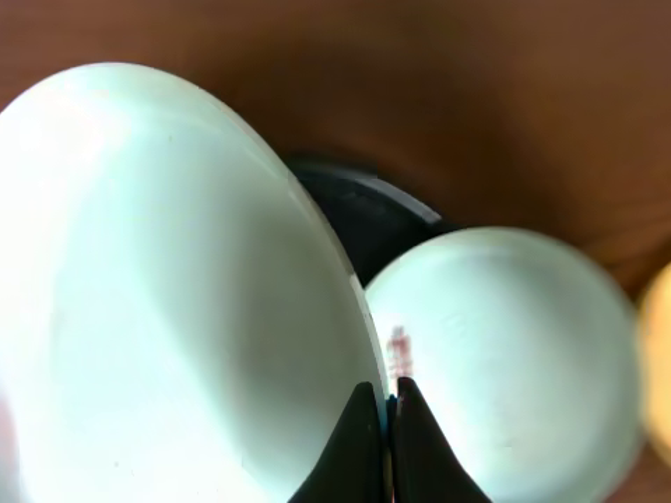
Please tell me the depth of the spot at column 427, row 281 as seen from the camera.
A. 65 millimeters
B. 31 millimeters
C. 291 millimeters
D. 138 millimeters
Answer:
C.
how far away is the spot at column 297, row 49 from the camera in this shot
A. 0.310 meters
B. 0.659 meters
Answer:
A.
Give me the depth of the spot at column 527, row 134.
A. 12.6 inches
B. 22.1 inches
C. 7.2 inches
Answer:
A.
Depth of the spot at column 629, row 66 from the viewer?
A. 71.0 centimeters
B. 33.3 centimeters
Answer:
B.
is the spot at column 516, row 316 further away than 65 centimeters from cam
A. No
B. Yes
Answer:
A.
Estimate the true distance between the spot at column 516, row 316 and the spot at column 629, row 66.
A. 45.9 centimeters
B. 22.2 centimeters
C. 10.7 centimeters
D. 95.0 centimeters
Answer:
B.
